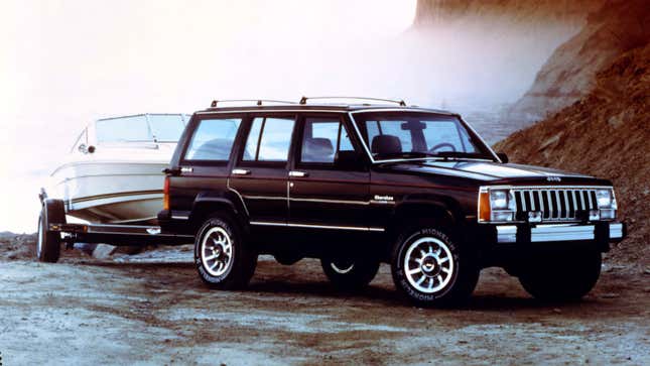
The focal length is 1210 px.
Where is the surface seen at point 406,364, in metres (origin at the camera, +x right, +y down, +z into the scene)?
(0.55, 1.23, 8.16)

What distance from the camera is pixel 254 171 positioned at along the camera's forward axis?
1269cm

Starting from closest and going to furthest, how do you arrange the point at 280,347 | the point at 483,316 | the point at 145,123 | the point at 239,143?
the point at 280,347 → the point at 483,316 → the point at 239,143 → the point at 145,123

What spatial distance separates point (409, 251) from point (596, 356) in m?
3.00

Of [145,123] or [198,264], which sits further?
[145,123]

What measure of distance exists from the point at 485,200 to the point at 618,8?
26741 millimetres

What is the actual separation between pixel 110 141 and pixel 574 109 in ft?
48.7

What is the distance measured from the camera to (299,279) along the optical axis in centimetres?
1546

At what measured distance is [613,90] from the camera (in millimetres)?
27859

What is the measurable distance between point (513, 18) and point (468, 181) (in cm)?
4637

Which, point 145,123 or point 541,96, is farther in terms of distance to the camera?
point 541,96

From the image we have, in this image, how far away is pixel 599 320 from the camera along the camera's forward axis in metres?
10.7

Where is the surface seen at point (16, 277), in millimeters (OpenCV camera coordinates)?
(-3401, 1045, 13312)

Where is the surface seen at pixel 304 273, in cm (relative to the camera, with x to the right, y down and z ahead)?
(-27, 124, 1645)

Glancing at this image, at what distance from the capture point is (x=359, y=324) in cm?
1029

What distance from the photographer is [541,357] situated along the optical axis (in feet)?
27.5

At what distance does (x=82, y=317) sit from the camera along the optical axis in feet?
33.9

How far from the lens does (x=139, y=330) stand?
9.74m

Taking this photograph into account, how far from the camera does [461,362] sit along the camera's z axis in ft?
27.0

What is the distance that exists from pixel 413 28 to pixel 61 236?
5228 centimetres

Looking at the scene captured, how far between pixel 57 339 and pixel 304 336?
1917mm

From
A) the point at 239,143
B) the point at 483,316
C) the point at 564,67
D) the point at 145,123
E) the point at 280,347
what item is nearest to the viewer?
the point at 280,347

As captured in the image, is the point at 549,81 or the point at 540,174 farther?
the point at 549,81
